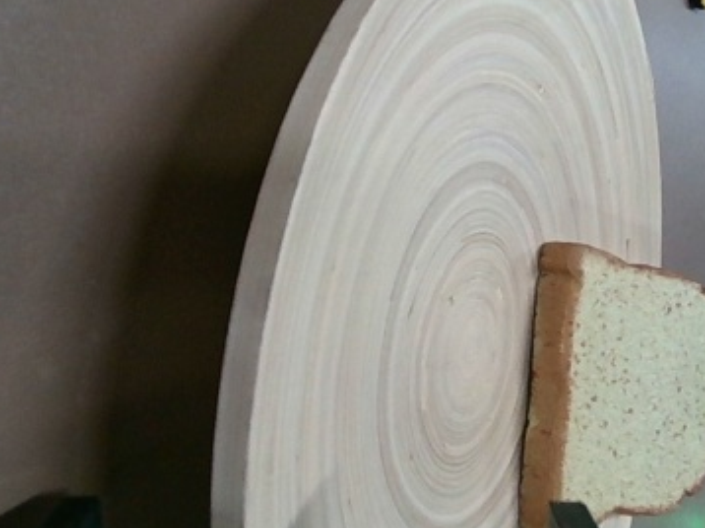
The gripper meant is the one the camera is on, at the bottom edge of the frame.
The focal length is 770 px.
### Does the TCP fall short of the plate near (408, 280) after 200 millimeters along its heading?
no

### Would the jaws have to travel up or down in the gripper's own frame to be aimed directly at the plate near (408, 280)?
up

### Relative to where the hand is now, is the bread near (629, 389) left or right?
right

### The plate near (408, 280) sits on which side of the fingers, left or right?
right

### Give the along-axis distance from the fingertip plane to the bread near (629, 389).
164 millimeters

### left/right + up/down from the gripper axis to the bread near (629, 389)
right by 120 millimeters, then down by 21 millimeters

